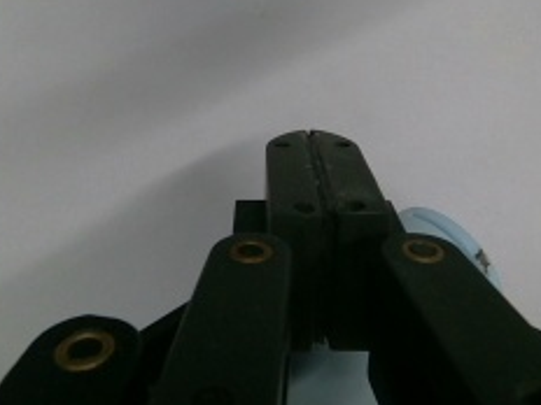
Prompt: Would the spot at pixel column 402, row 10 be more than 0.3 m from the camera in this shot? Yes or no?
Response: no

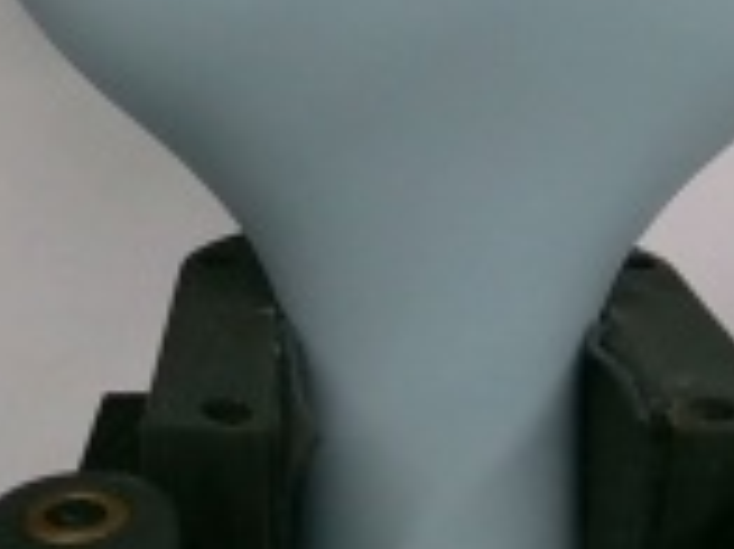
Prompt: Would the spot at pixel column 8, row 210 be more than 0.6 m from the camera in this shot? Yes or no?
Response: no

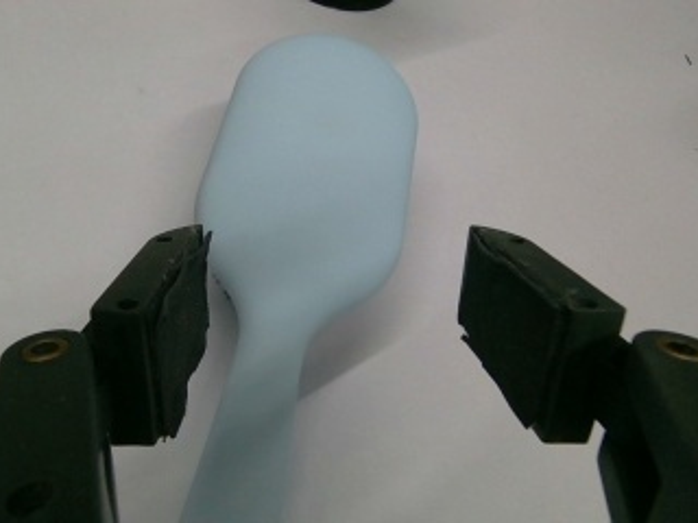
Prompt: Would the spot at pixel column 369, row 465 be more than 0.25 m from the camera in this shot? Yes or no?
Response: no

